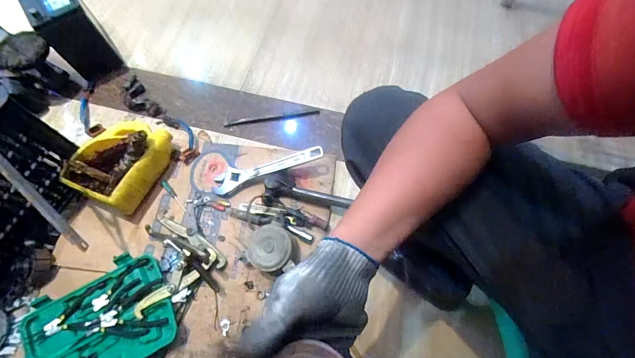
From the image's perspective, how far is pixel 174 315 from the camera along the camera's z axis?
0.681m

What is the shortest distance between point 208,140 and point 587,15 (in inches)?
32.16

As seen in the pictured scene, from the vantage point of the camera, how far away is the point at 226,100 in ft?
3.028

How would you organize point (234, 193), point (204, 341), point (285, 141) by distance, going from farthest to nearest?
point (285, 141)
point (234, 193)
point (204, 341)

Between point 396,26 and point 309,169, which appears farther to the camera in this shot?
point 396,26

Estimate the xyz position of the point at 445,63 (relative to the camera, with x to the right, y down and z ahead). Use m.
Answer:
(0.478, -0.431, 1.186)

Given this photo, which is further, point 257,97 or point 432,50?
point 432,50

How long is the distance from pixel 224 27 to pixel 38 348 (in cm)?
108.0

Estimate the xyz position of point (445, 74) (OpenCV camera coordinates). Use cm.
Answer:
(48.8, -39.9, 120.5)

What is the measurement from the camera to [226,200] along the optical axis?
79.6 cm

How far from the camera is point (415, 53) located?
3.710ft

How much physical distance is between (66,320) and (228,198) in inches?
16.56

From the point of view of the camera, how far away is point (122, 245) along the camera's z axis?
769mm

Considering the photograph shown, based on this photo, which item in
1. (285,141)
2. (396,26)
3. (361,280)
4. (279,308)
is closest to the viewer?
(279,308)

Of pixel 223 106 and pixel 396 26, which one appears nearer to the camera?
pixel 223 106

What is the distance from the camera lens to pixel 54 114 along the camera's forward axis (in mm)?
908

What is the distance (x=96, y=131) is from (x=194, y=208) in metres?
0.377

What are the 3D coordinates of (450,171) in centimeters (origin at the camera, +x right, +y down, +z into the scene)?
(14.0, -0.7, 33.3)

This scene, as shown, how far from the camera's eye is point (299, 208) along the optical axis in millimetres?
799

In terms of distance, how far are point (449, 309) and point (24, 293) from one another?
0.964m

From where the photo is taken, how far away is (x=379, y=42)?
1.096m

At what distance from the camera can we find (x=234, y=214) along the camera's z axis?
0.778 metres

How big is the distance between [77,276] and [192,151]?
0.384 m
